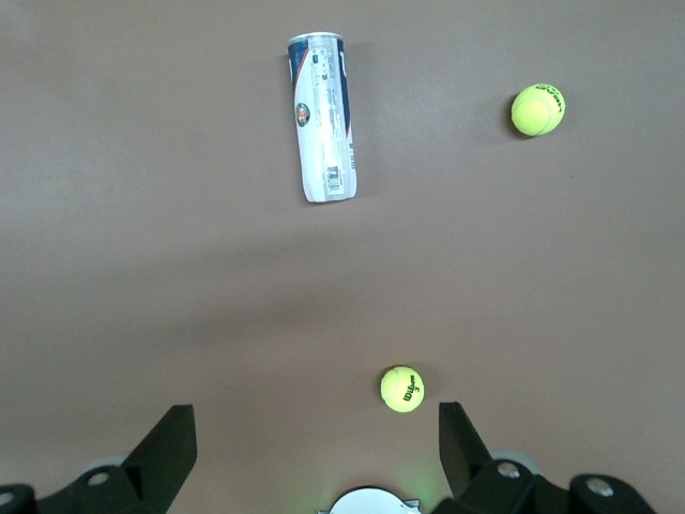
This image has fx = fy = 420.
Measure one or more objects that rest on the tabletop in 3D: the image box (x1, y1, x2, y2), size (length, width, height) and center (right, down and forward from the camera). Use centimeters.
yellow tennis ball: [512, 84, 565, 136], [6.4, 5.8, 6.0], [26.1, -20.1, 56.7] cm
yellow tennis ball: [381, 366, 425, 412], [6.3, 6.1, 6.1], [9.4, 20.2, 65.6] cm

